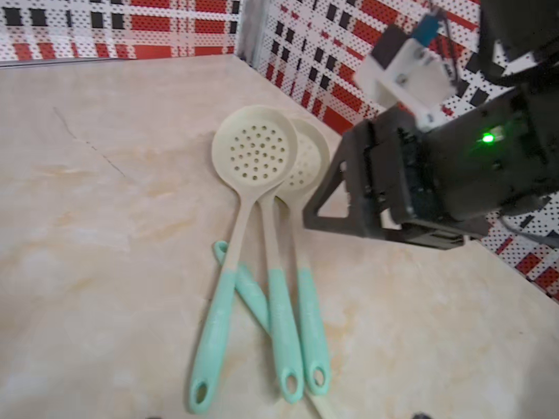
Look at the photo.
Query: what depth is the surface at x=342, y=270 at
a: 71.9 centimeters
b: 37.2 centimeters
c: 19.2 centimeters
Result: b
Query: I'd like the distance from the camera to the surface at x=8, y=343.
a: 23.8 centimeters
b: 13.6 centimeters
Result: a
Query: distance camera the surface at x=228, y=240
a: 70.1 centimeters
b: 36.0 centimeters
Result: b
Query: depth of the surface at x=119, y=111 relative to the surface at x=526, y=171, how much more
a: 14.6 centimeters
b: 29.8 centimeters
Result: b
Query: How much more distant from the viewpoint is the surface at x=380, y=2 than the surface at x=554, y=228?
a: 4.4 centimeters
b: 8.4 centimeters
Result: b
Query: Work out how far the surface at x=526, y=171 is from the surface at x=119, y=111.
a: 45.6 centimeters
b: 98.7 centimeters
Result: a
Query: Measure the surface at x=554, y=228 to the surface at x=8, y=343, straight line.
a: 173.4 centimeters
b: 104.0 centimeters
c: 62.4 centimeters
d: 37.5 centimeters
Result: c
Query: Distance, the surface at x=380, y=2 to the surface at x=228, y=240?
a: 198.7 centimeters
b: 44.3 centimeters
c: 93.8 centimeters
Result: b
